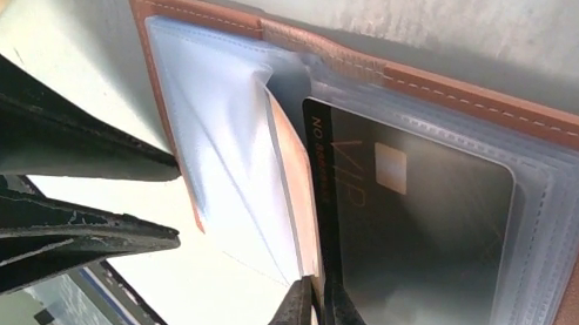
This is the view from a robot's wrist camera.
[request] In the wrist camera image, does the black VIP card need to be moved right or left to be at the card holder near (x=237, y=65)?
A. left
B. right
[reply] A
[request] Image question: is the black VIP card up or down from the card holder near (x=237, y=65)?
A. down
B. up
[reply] A
